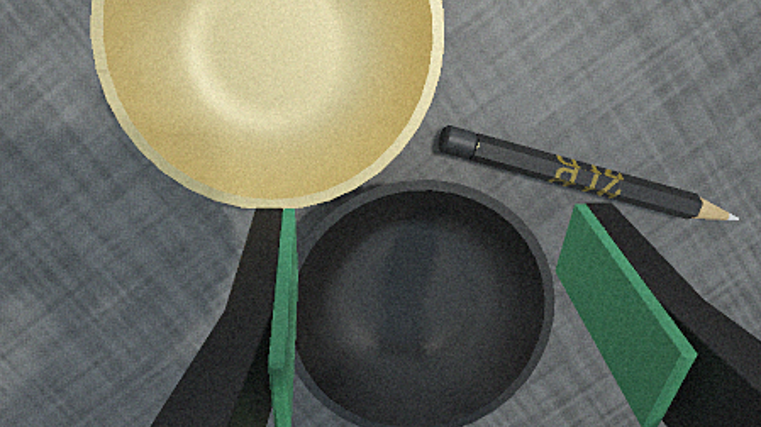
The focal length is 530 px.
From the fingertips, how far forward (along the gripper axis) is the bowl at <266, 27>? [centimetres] 7.7
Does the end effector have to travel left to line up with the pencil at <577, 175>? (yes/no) No.
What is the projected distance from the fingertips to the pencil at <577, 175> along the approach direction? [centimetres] 5.8
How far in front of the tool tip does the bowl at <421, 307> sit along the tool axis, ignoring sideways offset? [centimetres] 4.5
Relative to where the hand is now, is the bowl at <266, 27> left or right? left
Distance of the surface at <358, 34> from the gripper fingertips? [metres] 0.078
